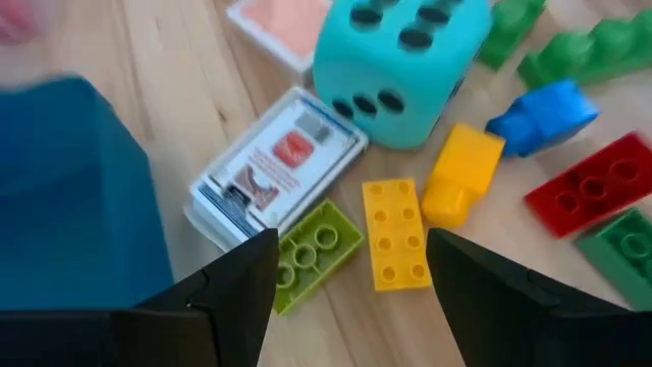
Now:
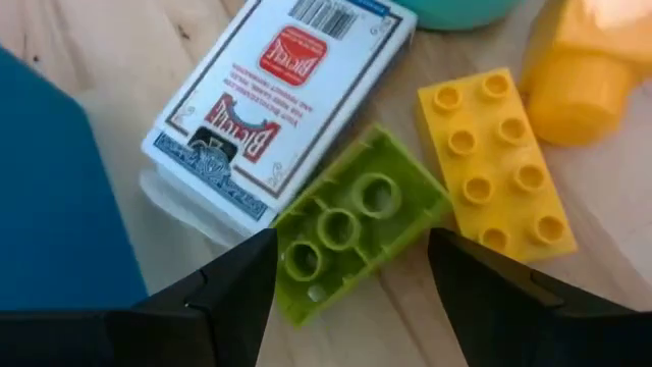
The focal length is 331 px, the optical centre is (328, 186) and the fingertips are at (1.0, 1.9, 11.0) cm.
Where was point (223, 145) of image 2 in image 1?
[242, 197]
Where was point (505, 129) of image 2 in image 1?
[404, 213]
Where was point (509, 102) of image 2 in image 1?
[409, 199]
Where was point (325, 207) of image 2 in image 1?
[295, 244]
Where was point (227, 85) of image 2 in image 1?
[250, 160]
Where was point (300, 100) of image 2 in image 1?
[293, 177]
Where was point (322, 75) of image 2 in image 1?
[308, 165]
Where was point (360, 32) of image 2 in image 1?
[334, 143]
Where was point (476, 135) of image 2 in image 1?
[388, 214]
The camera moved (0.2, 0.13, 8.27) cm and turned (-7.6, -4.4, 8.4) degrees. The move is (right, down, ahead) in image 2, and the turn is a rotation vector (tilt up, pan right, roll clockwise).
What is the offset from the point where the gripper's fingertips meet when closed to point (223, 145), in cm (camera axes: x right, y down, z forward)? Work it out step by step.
Match in image 1: (242, 197)
Lens distortion: small
Without the rotation = (242, 197) rotated by (7.6, 4.4, -8.4) degrees = (268, 164)
Parallax in x = 268 - 223 = 45 px
Pixels from centre = 268 - 328 = -60 px
Depth = (focal length * move right - pixels from centre * move ahead) / parallax = (331 * 0.2 - (-60) * 8.27) / 45 = (66.2 - (-496.2)) / 45 = 562.4 / 45 = 12.5 cm
Right of the camera = (x - centre x) * depth / focal length = (223 - 328) * 12.5 / 331 = -4.0 cm
Down from the camera = (y - centre y) * depth / focal length = (145 - 186) * 12.5 / 331 = -1.5 cm
Offset = (right, down, depth) - fingertips = (-4.0, -1.5, 12.5) - (1.0, 1.9, 11.0) = (-5.0, -3.4, 1.5) cm
Between the fingers? no
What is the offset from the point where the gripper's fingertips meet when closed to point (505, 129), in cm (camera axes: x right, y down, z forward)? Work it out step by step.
Match in image 1: (404, 213)
Lens distortion: small
Without the rotation = (404, 213) rotated by (7.6, 4.4, -8.4) degrees = (431, 156)
Parallax in x = 431 - 505 = -74 px
Pixels from centre = 431 - 328 = 103 px
Depth = (focal length * move right - pixels from centre * move ahead) / parallax = (331 * 0.2 - 103 * 8.27) / (-74) = (66.2 - 851.81) / (-74) = -785.61 / (-74) = 10.6 cm
Right of the camera = (x - centre x) * depth / focal length = (505 - 328) * 10.6 / 331 = 5.7 cm
Down from the camera = (y - centre y) * depth / focal length = (129 - 186) * 10.6 / 331 = -1.8 cm
Offset = (right, down, depth) - fingertips = (5.7, -1.8, 10.6) - (1.0, 1.9, 11.0) = (4.7, -3.7, -0.4) cm
Between the fingers? no
